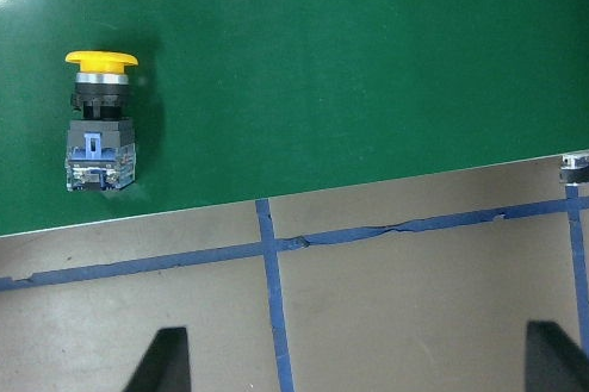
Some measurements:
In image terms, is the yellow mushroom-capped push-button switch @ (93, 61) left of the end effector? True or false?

True.

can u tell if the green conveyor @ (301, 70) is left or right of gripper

Left.

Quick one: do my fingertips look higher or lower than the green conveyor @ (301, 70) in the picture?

Lower.

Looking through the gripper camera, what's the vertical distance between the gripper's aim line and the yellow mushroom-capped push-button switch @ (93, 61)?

Up 83 mm.

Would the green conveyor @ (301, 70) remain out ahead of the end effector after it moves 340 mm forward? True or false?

False.

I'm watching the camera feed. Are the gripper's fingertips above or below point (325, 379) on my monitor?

Above.

